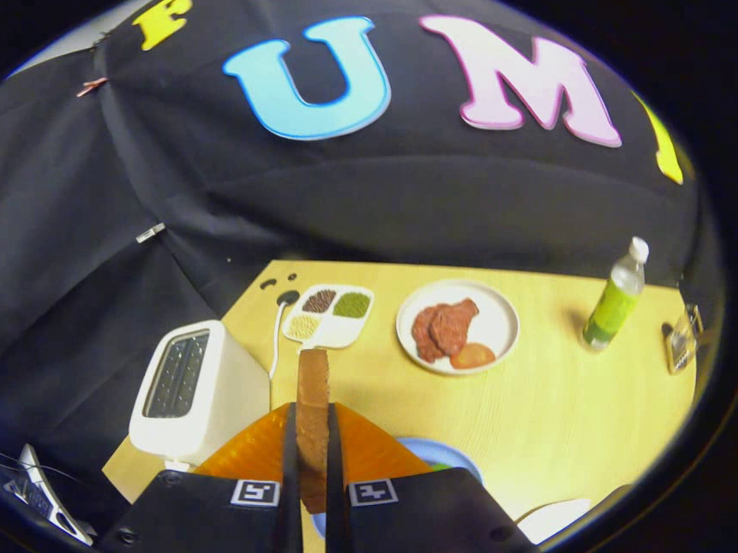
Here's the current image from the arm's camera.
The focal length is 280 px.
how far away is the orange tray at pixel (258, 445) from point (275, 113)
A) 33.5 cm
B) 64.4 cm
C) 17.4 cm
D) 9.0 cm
B
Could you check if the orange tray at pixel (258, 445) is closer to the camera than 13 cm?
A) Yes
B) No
A
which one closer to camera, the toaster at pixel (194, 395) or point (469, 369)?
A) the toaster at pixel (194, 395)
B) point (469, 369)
A
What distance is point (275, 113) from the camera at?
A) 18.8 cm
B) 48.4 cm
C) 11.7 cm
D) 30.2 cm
B
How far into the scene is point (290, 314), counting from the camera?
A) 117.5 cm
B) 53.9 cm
B
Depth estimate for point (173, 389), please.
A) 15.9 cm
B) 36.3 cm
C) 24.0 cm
C
